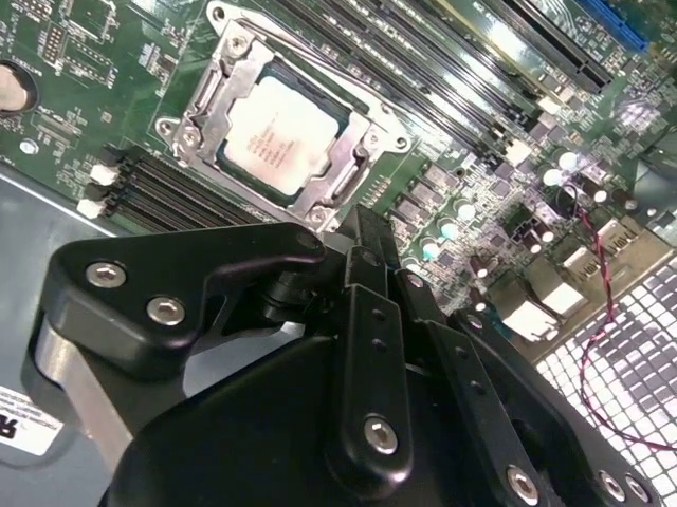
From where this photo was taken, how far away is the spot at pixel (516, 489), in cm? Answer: 6.4 cm
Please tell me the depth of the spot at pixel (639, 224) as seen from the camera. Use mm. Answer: 198 mm
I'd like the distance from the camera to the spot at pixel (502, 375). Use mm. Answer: 102 mm
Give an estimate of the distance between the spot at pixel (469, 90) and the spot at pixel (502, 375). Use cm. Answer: 12.9 cm
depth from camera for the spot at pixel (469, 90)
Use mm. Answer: 181 mm
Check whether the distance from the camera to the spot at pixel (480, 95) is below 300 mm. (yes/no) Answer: Yes
